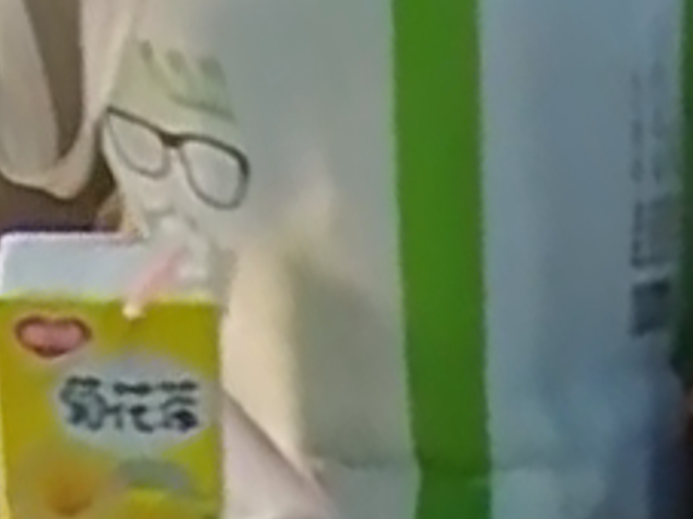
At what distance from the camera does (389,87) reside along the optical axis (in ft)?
1.74

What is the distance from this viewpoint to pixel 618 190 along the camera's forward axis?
0.55 m

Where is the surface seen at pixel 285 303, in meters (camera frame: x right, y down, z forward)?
(-0.018, 0.013, 0.573)

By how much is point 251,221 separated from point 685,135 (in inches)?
4.92

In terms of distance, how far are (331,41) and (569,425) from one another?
132 millimetres

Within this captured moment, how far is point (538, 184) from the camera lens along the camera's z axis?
0.54 meters

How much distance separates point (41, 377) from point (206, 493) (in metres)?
0.06

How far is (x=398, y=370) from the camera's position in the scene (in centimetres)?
56.5

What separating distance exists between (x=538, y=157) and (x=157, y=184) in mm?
124

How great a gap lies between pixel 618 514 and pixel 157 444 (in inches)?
5.36

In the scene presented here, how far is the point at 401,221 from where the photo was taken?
543 mm

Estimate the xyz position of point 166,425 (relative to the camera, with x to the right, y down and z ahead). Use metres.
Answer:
(-0.051, 0.048, 0.550)

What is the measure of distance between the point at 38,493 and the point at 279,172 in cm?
11.8

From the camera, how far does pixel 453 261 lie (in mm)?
548

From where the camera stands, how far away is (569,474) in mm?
570

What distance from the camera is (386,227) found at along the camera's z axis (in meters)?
0.55

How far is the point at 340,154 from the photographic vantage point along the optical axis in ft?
1.76

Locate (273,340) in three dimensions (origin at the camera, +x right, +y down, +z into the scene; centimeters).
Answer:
(-2.2, 2.5, 58.8)
